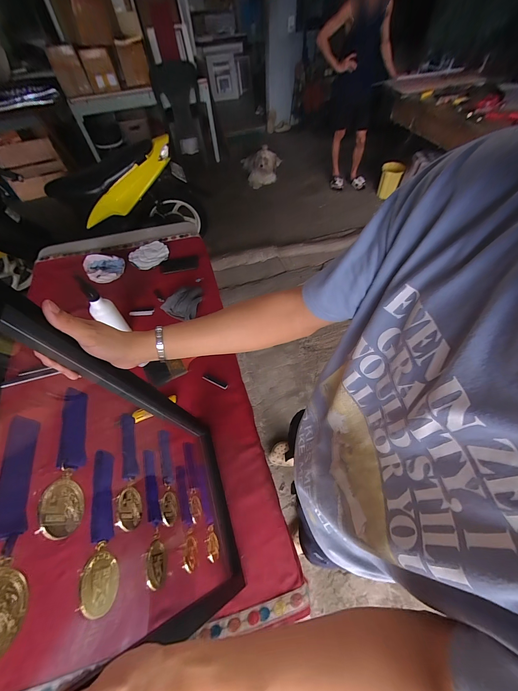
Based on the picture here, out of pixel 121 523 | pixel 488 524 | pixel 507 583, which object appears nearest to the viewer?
pixel 507 583

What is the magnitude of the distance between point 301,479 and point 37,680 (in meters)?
0.590

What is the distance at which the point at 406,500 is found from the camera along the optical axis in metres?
0.284

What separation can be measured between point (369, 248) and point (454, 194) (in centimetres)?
8.9

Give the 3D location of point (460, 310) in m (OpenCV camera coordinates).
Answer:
(0.163, -0.028, 0.212)

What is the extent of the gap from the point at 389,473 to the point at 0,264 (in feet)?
8.701

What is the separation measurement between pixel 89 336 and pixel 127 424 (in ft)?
0.477

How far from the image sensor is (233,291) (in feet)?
6.819

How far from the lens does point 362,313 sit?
33.4cm

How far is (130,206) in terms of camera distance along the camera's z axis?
1.843 m

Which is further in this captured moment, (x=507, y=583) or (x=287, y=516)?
(x=287, y=516)

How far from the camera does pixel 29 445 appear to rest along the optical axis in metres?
0.240

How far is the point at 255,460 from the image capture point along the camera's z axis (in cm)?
66.4

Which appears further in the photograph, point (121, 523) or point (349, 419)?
point (349, 419)

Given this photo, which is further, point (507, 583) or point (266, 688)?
point (266, 688)

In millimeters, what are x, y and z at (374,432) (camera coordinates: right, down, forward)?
(151, 113, 344)

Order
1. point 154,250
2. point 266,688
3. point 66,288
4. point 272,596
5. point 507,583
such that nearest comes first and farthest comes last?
point 507,583
point 266,688
point 272,596
point 66,288
point 154,250

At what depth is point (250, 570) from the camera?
0.543 m

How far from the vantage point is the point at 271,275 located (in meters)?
2.158

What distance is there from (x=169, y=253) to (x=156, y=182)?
0.952 m

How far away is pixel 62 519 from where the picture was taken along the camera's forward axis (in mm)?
246

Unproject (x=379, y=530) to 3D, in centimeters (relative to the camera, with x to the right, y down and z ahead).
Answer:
(14.0, 21.4, 30.7)

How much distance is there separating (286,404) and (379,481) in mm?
1193
